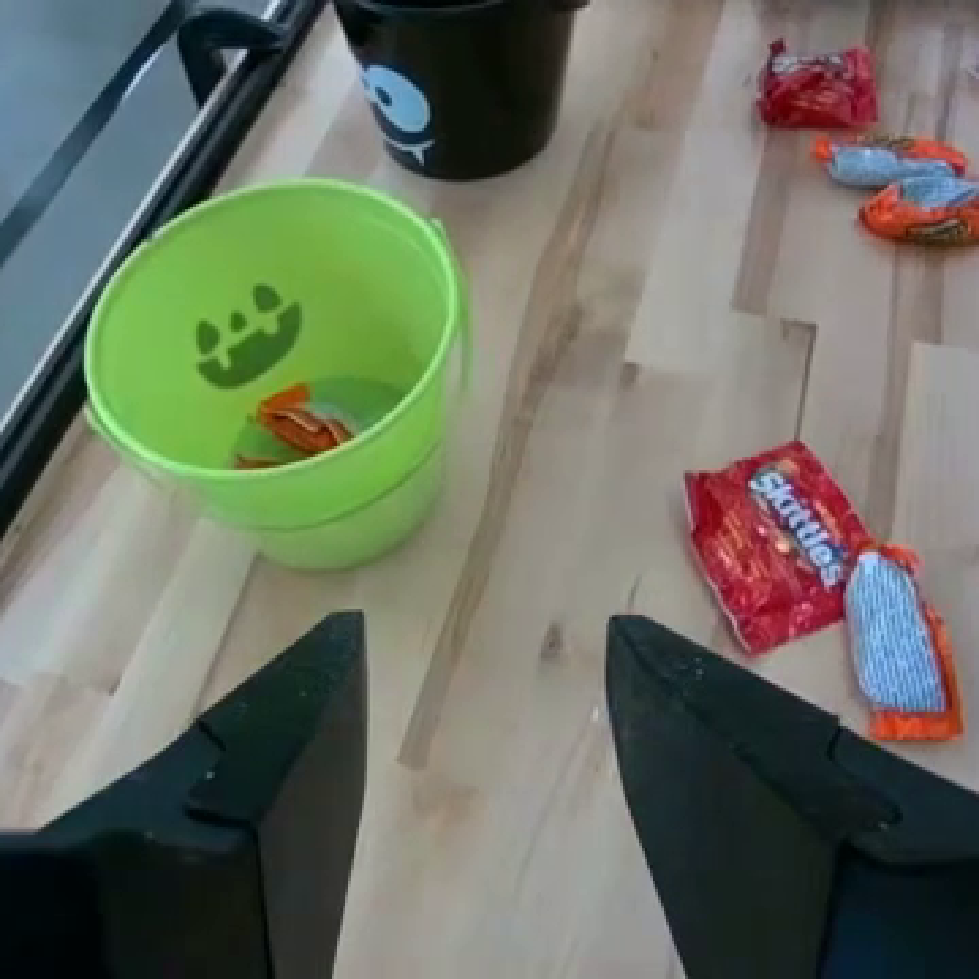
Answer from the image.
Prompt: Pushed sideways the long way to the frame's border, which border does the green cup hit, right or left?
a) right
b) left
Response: a

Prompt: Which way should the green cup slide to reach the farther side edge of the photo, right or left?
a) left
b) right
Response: b

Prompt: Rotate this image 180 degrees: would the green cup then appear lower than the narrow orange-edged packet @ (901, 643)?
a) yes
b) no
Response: a

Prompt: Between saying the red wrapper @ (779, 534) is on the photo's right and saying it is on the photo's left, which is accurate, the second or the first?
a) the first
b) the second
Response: a

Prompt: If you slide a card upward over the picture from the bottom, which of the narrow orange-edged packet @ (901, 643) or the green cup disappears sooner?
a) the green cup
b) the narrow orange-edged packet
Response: b

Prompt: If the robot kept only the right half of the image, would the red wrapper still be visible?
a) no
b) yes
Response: b

